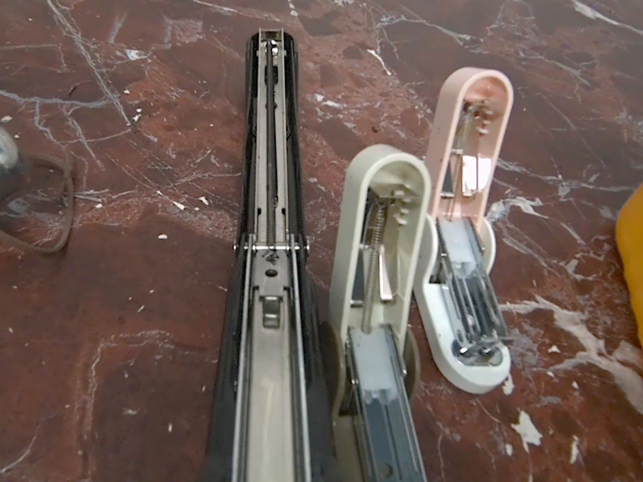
By my estimate, the spot at pixel (x=199, y=334) is 16.4 centimeters from the camera.
Relative to the camera, the spot at pixel (x=350, y=102) sits at a depth of 27.0 centimeters.
The camera is separated from the spot at pixel (x=167, y=450) by 14.0 centimeters.
